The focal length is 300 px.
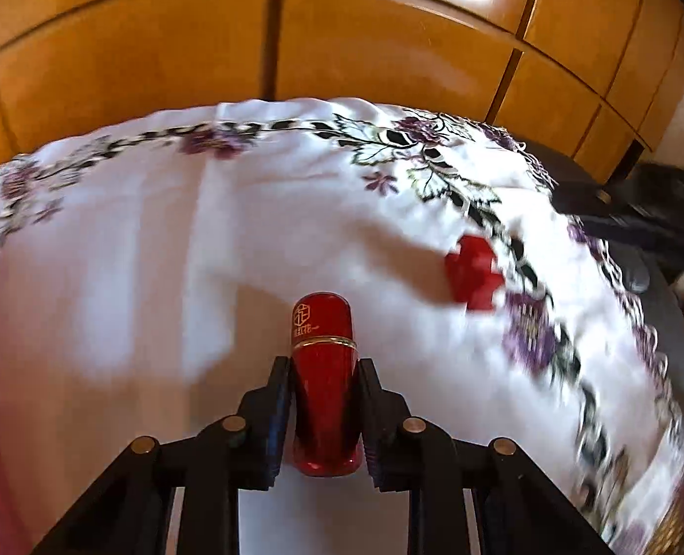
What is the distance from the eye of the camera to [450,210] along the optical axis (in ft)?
0.732

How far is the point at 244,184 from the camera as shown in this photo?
193 millimetres

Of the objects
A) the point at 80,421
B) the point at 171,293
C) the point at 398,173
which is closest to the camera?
the point at 80,421

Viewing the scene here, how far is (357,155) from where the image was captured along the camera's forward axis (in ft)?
0.789

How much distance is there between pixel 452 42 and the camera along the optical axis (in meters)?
0.321

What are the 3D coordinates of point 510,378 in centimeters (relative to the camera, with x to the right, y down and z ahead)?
(9.4, 5.5, 14.3)

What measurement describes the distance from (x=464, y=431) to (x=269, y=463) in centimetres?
9.9

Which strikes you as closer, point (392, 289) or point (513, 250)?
point (392, 289)

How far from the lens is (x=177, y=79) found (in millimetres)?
266

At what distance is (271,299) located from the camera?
0.478 feet

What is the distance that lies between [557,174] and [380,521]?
0.472 m

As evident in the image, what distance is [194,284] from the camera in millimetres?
139

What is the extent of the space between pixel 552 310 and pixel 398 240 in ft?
0.416

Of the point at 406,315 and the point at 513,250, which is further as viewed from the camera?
the point at 513,250

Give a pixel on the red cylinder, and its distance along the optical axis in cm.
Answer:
(324, 386), 10.1 cm

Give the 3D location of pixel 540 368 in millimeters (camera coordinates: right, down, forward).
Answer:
(122, 54, 150)

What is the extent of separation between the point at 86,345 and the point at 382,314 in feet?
0.499

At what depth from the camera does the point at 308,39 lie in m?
0.284
